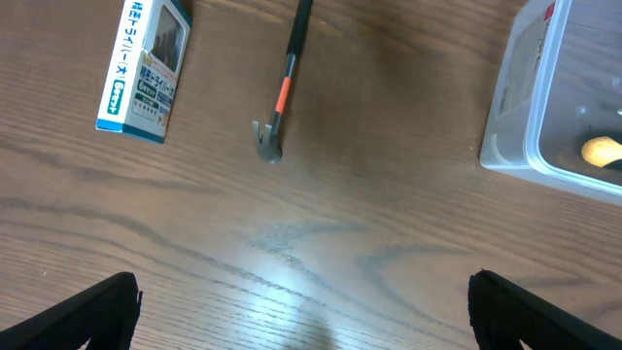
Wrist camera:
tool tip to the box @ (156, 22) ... 26.5cm.
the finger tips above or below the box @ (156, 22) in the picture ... Below.
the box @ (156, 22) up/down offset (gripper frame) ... 7.2cm up.
